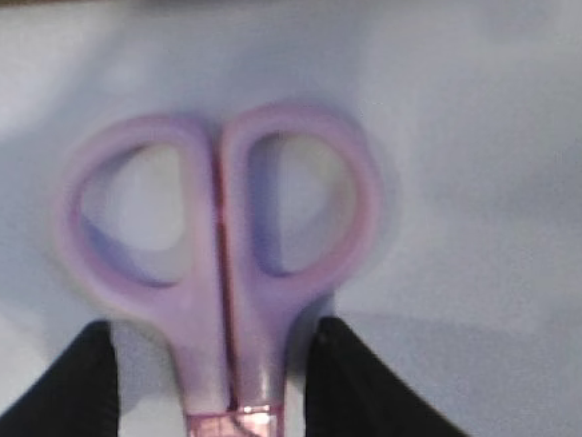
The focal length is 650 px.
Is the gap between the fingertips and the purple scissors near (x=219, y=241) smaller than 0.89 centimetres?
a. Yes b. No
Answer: b
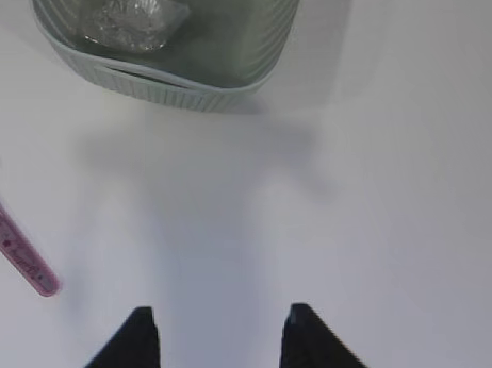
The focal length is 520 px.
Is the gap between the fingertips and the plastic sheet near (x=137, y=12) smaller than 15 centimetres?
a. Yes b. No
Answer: b
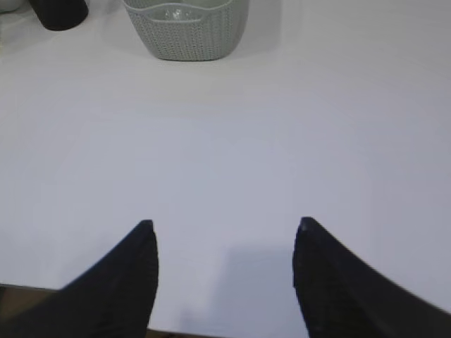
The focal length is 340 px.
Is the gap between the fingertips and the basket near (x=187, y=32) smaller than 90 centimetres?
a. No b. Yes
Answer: b
